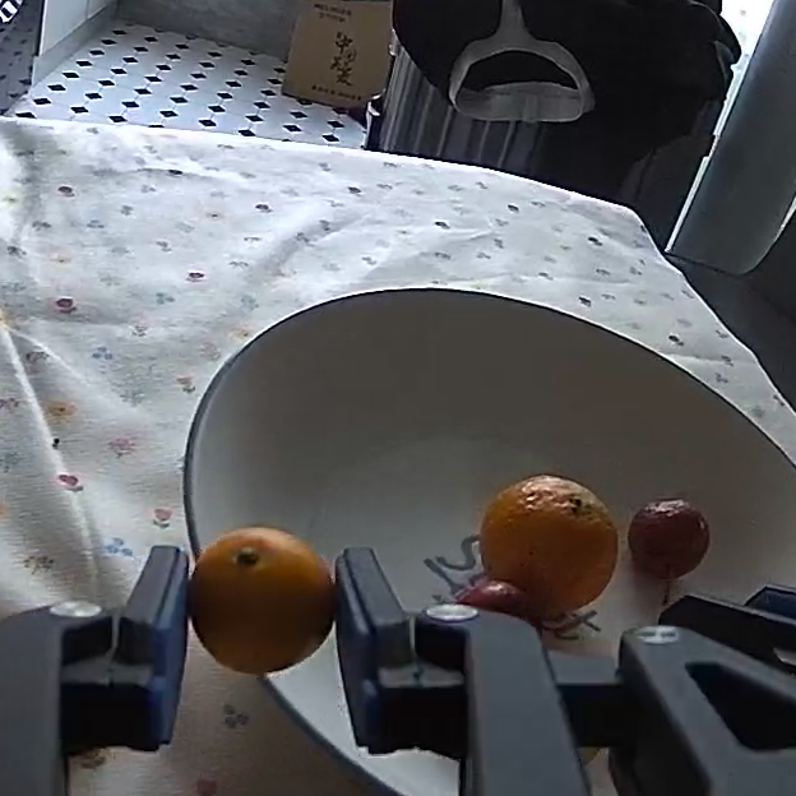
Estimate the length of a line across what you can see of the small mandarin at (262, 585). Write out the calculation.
Real size ≈ 2.4 cm
Opposite edges: (262, 527), (262, 675)
Size in pixels = 675 − 527 = 148 px
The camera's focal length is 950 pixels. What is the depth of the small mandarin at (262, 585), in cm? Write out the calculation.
Depth = focal length × real size ÷ size in pixels = 950 × 2.4 ÷ 148 = 15.4 cm
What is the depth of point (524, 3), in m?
1.096
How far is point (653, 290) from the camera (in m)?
0.447
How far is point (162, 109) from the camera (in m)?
2.241
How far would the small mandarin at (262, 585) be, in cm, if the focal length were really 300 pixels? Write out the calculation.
Depth = focal length × real size ÷ size in pixels = 300 × 2.4 ÷ 148 = 4.9 cm
